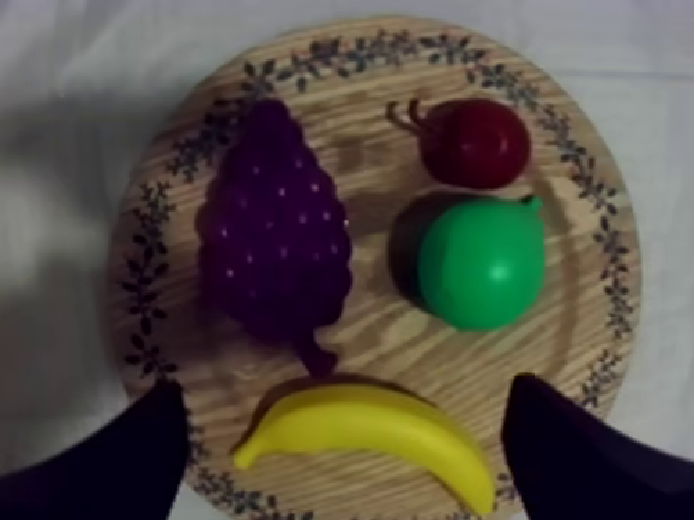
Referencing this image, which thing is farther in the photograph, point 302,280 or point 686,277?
point 686,277

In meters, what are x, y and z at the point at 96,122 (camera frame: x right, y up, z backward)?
(-0.144, 0.080, -0.278)

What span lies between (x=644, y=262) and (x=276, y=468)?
10.99 inches

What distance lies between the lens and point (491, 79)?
296mm

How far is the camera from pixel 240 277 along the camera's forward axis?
0.867ft

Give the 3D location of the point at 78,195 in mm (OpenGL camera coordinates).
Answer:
(-153, 37, -278)

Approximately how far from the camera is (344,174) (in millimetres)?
296

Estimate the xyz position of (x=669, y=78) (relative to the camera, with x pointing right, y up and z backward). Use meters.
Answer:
(0.242, 0.136, -0.332)

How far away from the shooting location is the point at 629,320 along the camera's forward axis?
0.317 metres

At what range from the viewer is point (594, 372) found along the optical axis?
31.9cm

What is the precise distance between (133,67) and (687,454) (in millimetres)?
485

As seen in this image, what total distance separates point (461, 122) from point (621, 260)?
14.8 cm

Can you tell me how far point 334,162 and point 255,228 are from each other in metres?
0.064

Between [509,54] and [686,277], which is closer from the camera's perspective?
[509,54]

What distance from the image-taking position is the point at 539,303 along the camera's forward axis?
12.38 inches

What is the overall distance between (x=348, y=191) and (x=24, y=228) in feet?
0.632

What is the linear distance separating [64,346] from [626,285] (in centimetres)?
35.1

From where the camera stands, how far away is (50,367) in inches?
10.98

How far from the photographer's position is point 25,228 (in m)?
0.274

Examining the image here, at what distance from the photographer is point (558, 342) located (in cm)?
31.7
